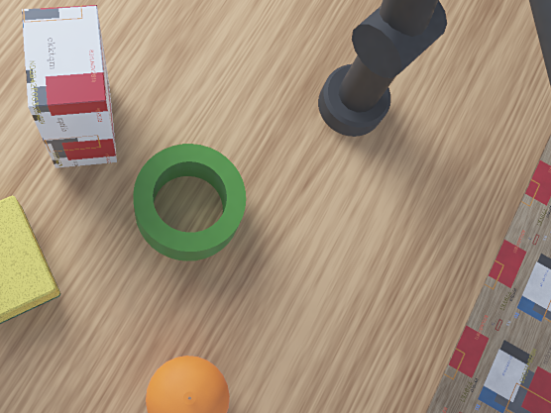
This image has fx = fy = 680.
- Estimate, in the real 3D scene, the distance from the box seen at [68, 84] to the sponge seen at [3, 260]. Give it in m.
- about 0.194 metres
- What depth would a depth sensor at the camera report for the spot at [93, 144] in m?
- about 0.673 metres
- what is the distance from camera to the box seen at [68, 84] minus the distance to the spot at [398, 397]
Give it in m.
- about -0.133 metres
